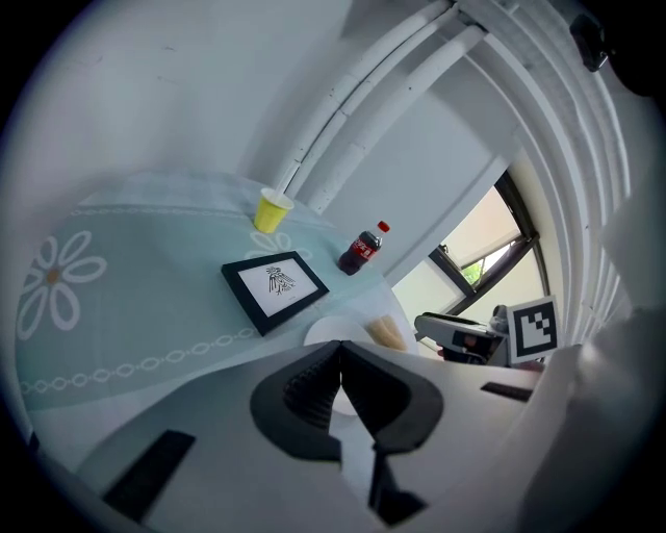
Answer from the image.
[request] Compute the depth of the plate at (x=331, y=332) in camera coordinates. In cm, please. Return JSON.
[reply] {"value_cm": 24}
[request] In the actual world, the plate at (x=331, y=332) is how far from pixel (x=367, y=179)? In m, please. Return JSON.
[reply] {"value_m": 0.73}
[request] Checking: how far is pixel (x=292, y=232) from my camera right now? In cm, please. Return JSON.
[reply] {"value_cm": 40}
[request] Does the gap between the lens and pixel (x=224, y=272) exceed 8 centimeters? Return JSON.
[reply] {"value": true}
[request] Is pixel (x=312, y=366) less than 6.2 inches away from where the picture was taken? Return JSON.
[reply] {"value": true}
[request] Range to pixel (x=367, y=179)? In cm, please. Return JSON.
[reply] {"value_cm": 71}
